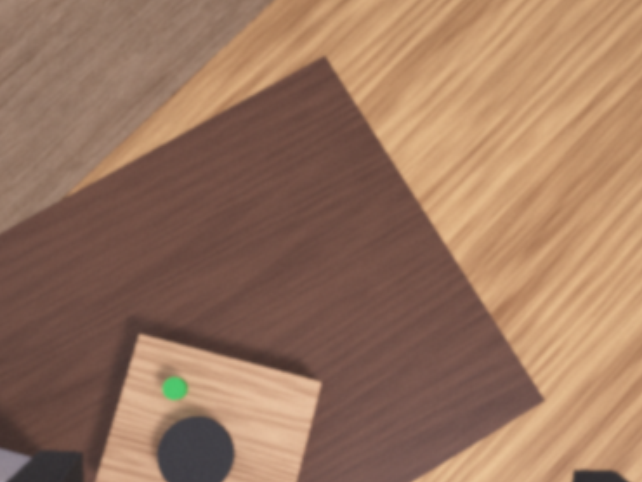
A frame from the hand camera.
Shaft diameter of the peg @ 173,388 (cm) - 1.3 cm
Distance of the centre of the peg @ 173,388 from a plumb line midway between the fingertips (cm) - 7.3 cm
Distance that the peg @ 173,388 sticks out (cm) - 1.1 cm
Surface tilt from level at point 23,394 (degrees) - 0°
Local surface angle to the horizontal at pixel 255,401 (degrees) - 0°
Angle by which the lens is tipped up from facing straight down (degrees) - 14°
